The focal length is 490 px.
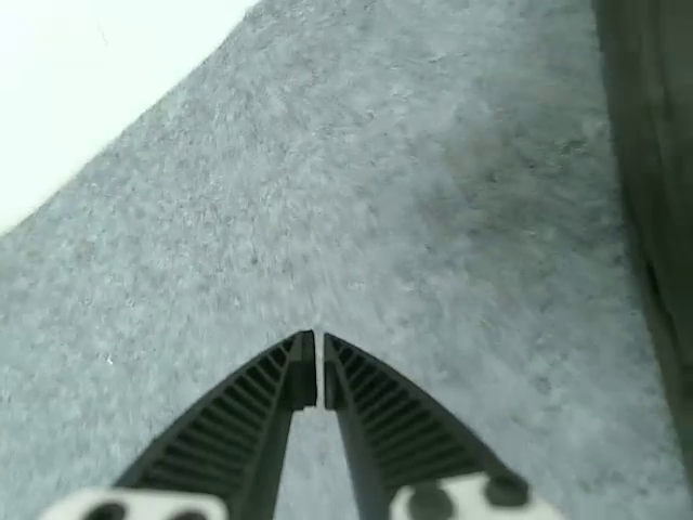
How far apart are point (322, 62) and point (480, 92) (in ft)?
0.279

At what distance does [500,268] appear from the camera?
0.200 m

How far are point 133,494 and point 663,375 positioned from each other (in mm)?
174

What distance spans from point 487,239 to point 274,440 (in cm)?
13.5

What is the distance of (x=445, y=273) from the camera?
0.210 metres

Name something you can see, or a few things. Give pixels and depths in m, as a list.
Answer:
- tabletop [379, 163]: 0.229 m

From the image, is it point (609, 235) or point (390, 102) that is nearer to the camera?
point (609, 235)

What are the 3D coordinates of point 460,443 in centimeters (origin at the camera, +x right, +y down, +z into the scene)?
(2.1, 3.3, 8.9)

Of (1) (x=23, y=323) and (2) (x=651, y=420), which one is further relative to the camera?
(1) (x=23, y=323)

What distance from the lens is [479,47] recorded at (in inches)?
8.45

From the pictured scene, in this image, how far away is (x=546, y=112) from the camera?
19.9 centimetres

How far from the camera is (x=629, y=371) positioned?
0.579ft

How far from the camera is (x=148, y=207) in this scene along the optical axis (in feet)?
0.968

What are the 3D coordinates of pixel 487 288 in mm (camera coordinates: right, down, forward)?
(59, 11, 201)

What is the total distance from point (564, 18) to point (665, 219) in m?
0.091

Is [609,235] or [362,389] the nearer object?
[362,389]

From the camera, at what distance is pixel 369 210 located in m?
0.229

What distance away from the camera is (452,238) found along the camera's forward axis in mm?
210
